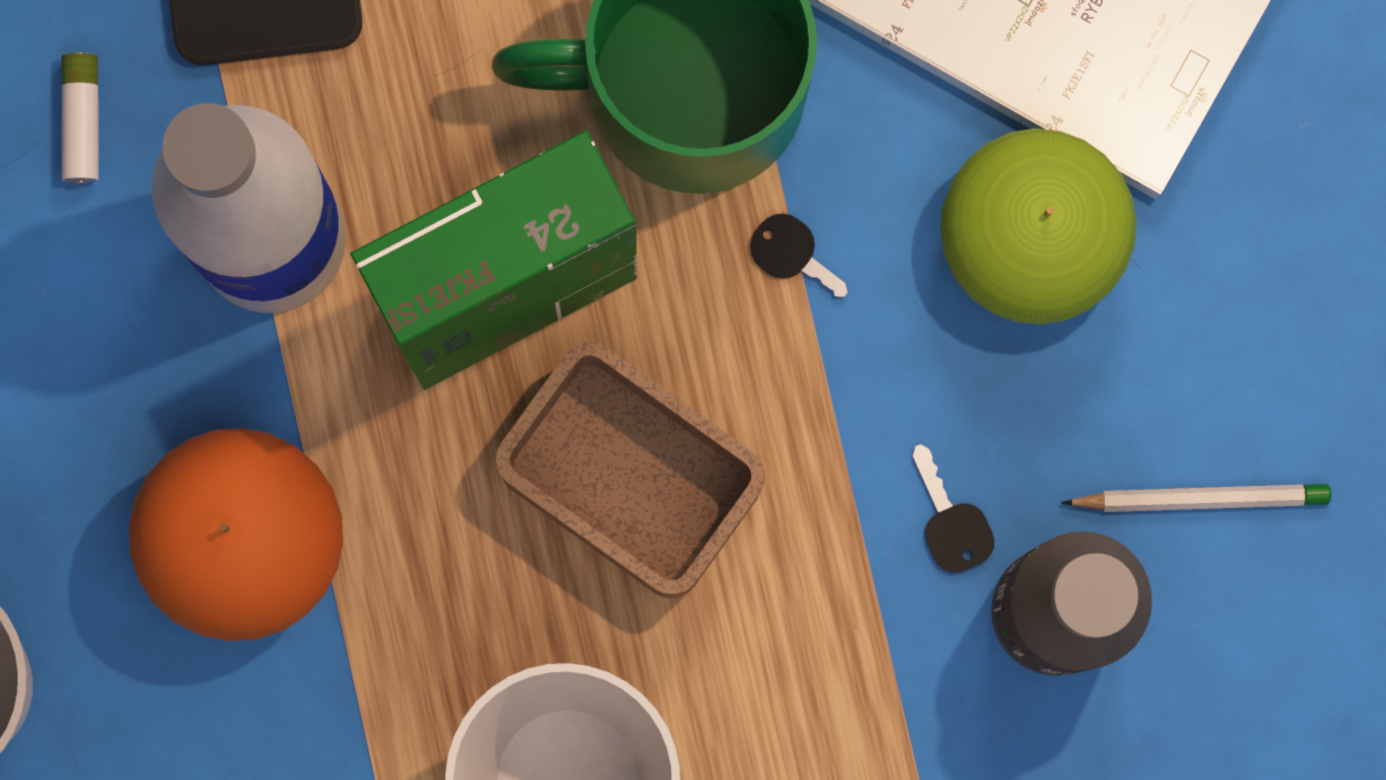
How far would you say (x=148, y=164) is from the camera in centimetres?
158.3

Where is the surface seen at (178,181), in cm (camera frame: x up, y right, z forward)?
(7.1, -17.5, 135.4)

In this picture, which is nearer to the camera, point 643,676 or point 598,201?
point 598,201

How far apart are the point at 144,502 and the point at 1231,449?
426 mm

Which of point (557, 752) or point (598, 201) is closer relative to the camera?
point (598, 201)

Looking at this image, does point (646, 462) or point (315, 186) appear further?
point (646, 462)

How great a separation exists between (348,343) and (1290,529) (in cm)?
37.9

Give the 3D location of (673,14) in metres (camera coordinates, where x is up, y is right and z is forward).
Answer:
(0.149, -0.008, 1.586)

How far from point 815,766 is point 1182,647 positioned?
0.152 meters

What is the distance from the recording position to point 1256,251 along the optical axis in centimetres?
158.6

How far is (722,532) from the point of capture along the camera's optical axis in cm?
153.0

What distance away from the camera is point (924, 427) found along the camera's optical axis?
62.09 inches

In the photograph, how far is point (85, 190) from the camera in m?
1.582

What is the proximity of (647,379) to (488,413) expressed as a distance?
0.076 m

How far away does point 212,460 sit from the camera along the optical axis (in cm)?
150.4

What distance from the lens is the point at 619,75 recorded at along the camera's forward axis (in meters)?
1.584

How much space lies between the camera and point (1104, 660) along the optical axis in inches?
57.74
